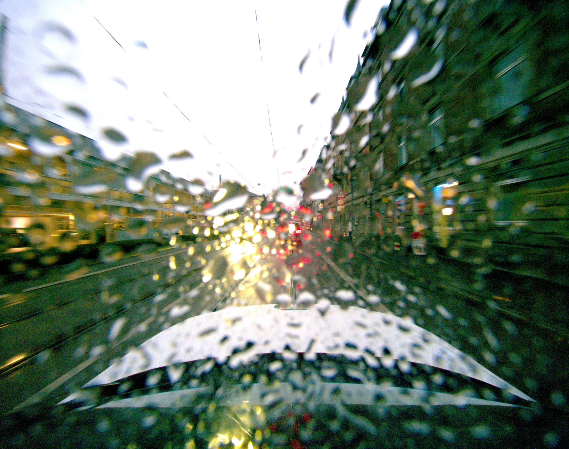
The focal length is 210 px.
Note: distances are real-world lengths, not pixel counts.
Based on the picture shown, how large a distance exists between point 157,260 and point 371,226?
1510cm

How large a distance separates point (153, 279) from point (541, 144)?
11301 mm

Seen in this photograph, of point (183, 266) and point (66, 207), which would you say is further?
point (66, 207)

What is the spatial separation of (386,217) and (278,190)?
28.5 feet

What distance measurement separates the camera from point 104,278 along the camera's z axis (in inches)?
237

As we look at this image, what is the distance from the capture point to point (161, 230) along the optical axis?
22390 mm

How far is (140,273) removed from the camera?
6457 mm

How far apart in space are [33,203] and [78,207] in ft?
5.87

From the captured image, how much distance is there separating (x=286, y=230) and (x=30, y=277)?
11.5 meters

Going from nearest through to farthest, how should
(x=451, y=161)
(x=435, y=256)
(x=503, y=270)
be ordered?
(x=503, y=270), (x=451, y=161), (x=435, y=256)

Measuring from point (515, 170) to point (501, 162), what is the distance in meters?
0.41

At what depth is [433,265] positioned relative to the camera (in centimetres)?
761

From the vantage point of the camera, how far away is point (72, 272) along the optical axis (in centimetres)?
698

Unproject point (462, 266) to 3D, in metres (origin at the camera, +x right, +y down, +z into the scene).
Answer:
(6.06, 1.48, 7.41)

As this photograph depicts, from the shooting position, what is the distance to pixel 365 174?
19554mm

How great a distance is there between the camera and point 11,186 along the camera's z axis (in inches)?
393

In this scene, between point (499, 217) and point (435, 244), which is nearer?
point (499, 217)

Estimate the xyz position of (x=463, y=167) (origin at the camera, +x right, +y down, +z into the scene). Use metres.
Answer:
(6.85, -2.14, 8.35)

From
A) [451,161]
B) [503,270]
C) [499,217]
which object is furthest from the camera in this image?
[451,161]

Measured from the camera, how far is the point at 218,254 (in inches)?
430

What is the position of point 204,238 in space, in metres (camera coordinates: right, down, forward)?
(-8.14, 1.45, 20.72)

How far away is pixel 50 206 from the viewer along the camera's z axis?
12624mm

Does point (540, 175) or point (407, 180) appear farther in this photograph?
point (407, 180)
